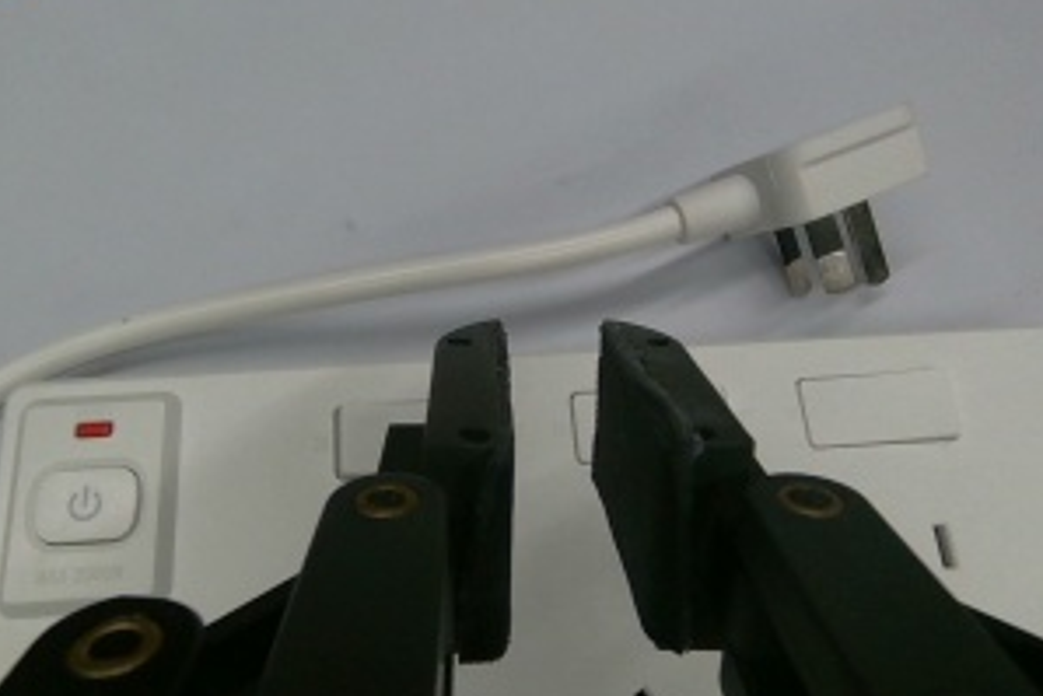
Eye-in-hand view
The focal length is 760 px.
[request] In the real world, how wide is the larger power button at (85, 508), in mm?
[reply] 12 mm
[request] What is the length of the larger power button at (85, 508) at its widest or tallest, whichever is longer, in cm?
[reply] 1.8 cm
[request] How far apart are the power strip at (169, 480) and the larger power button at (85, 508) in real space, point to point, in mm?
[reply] 15 mm
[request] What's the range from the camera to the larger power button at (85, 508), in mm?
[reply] 133 mm
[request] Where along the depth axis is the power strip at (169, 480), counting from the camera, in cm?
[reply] 13.6 cm
